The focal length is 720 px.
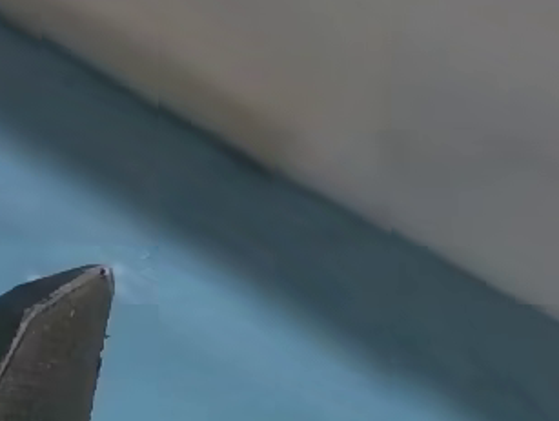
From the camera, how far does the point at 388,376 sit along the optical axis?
34.8 cm

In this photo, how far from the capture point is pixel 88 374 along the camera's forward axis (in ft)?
0.309

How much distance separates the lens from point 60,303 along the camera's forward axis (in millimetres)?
85

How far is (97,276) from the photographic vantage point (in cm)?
9.8

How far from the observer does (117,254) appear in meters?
0.329

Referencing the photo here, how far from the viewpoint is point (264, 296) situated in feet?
1.174

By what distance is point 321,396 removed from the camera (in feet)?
1.019

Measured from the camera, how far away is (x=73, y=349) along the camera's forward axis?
3.52 inches
